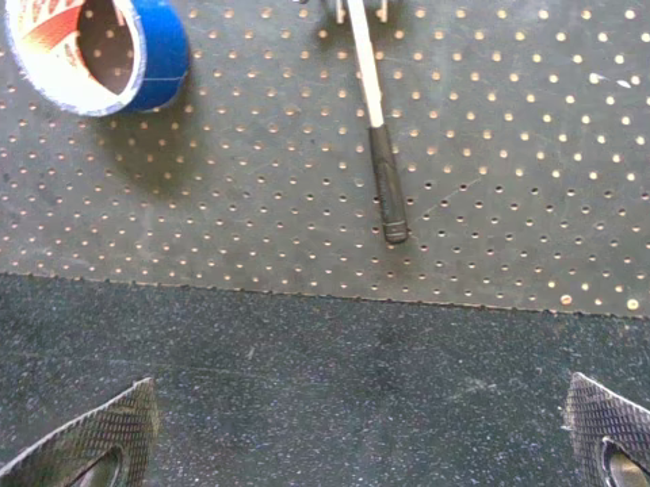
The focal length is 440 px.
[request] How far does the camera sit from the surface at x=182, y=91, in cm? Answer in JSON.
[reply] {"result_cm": 33.7}
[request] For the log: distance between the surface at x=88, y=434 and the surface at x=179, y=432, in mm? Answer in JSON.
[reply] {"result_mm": 222}
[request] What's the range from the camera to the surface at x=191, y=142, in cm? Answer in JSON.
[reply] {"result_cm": 35.2}
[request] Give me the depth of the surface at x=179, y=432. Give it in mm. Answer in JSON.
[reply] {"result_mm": 277}
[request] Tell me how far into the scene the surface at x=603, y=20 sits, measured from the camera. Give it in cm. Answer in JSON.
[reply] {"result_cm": 26.0}
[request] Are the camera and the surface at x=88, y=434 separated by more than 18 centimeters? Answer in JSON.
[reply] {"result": false}
